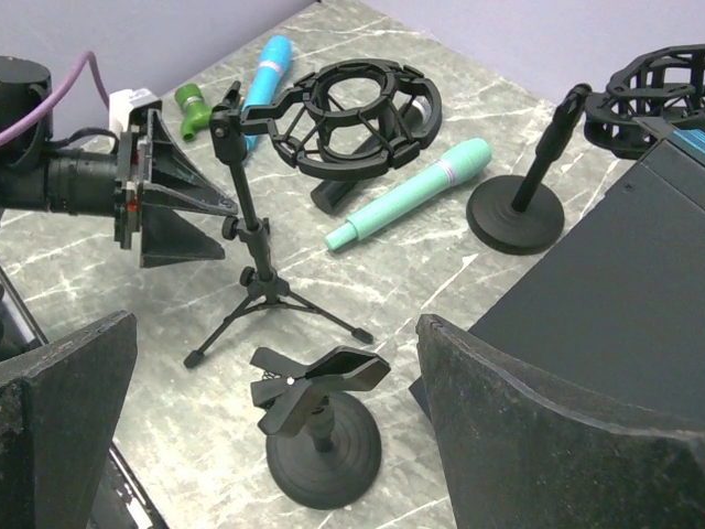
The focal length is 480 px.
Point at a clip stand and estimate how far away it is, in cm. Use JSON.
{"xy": [302, 399], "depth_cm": 26.3}
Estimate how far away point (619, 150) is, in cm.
37.3
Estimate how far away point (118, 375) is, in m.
0.13
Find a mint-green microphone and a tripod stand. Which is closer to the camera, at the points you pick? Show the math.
Mint-green microphone: pixel (464, 160), depth ≈ 57.5 cm
Tripod stand: pixel (266, 285), depth ≈ 48.2 cm
Compare the depths: 48.2 < 57.5
Closer: tripod stand
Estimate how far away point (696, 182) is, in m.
0.25
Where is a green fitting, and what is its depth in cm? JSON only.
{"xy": [188, 96], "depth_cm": 68.6}
